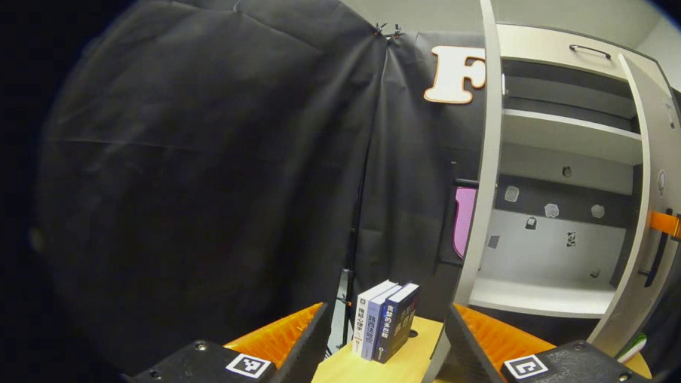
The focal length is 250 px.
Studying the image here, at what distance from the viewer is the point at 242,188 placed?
485 millimetres

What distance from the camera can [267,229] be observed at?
549 millimetres

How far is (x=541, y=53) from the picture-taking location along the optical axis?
0.28m

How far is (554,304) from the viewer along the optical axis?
0.29 metres

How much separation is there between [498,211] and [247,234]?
2.181ft

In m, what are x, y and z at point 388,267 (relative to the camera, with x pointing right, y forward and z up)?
(0.165, 0.824, -0.313)

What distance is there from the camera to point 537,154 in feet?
1.68

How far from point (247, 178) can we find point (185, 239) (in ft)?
0.64

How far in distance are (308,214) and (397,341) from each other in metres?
0.52

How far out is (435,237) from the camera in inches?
28.91

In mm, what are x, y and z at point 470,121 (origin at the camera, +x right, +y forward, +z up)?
(403, 658, 262)

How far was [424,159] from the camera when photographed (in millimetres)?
749

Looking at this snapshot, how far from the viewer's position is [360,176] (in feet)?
2.49

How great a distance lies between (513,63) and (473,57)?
374 millimetres

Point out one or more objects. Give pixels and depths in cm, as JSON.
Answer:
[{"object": "black cloth wall", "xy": [210, 170], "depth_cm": 41.8}]

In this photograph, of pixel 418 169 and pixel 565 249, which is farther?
pixel 418 169

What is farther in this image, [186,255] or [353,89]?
[353,89]
